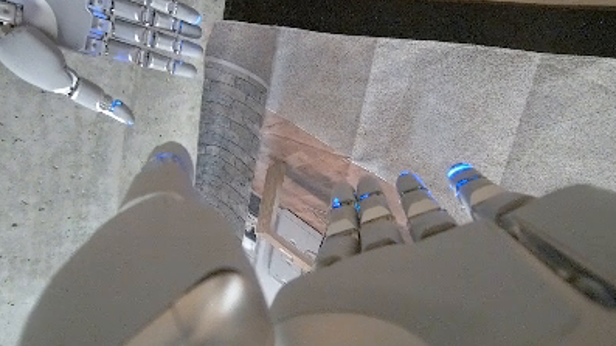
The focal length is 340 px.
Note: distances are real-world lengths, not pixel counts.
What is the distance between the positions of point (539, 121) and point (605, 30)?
0.12 m

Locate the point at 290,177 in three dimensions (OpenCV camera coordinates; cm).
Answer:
(-3.7, 0.8, 69.1)

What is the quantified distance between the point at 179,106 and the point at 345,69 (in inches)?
22.36

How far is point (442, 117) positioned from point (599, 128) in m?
0.17

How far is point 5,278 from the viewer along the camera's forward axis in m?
0.75

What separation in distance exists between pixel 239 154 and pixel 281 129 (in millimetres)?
139

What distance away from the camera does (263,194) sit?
744 mm

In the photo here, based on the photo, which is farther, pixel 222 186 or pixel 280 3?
pixel 222 186

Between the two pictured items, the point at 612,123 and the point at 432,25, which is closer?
the point at 612,123

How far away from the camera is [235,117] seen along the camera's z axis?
2.560ft

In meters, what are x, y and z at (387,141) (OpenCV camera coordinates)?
(0.125, -0.047, 0.557)

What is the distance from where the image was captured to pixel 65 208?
80.3 cm

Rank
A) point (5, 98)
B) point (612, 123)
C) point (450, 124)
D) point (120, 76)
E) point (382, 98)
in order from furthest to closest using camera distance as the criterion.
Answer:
point (120, 76) > point (5, 98) > point (382, 98) > point (450, 124) > point (612, 123)

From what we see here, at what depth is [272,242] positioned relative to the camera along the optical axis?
28.93 inches

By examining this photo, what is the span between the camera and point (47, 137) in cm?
72.3

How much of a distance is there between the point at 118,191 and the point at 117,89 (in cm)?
25.3

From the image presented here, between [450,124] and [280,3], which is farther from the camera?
[280,3]

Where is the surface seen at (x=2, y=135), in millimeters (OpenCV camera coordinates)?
(-620, -70, 660)

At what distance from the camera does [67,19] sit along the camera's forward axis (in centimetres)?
30.9

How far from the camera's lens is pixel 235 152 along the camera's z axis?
0.79 meters

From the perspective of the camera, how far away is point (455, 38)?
51.7 cm

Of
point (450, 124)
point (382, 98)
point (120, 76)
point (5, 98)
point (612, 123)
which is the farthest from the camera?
point (120, 76)

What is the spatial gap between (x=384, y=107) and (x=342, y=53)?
12.0cm
